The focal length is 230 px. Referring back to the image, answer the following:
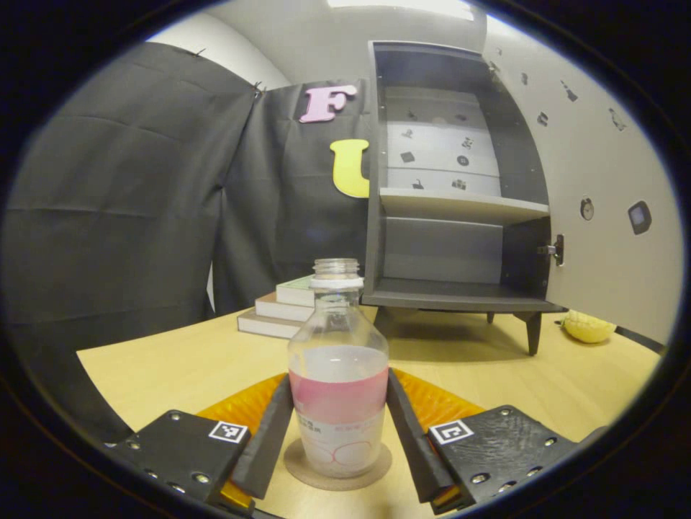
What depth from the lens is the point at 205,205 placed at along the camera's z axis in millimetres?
903

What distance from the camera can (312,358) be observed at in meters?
0.115

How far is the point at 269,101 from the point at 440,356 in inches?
62.27

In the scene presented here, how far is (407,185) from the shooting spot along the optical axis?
670 millimetres

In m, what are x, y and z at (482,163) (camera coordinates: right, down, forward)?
(0.459, -0.360, 0.604)

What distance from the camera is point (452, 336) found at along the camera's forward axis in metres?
0.512

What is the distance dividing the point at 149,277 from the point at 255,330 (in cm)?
55.3

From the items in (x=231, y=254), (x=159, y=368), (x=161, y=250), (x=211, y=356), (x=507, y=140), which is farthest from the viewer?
(x=231, y=254)

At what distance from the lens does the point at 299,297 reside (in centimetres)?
52.1

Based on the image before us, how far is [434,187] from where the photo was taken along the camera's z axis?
65.0cm

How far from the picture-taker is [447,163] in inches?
25.04

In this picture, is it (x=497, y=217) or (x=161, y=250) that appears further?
(x=161, y=250)

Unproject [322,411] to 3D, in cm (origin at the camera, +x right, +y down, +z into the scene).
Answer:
(-1.3, 10.0, 10.6)

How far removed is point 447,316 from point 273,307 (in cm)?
54.3

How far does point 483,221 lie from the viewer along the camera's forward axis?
1.851 ft

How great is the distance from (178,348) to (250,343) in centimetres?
17.0

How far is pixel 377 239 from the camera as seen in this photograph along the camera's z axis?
1.364 feet

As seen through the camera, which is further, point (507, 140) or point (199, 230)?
point (199, 230)

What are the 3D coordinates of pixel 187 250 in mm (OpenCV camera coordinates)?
(-679, -45, 821)

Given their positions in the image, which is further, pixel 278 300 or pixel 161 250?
pixel 161 250

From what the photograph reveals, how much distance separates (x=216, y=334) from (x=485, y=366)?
23.73 inches

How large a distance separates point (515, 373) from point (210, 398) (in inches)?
20.19

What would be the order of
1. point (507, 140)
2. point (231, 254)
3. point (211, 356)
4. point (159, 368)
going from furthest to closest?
point (231, 254) > point (507, 140) > point (211, 356) > point (159, 368)
